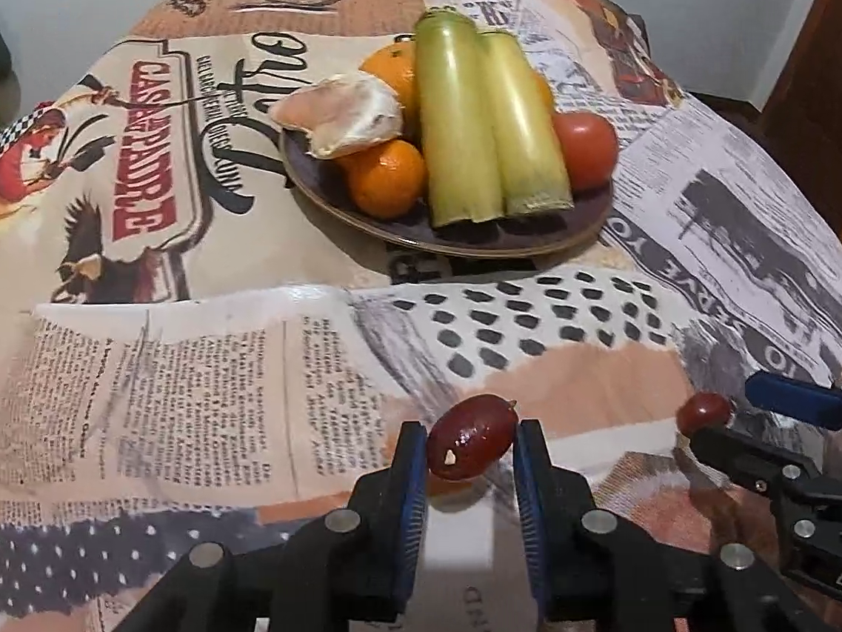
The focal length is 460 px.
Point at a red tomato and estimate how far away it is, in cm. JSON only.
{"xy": [586, 150], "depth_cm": 22.7}
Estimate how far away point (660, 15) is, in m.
1.327
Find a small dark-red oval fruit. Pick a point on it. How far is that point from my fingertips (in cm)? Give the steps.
Where the fingertips would meet: at (473, 437), depth ≈ 13.1 cm
Small dark-red oval fruit: at (471, 447), depth ≈ 11.2 cm
Forward = object depth - fingertip depth = 11.2 - 13.1 = -1.9 cm
Right of the fingertips ≈ -0.1 cm
Down from the fingertips ≈ -0.2 cm
Total distance = √(forward² + right² + down²) = √((-1.9)² + (-0.1)² + (-0.2)²) = 1.9 cm
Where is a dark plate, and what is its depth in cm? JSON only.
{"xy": [458, 238], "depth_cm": 20.1}
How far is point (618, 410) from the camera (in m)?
0.184
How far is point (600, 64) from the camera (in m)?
0.381
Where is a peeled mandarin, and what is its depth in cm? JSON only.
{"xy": [343, 112], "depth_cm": 17.9}
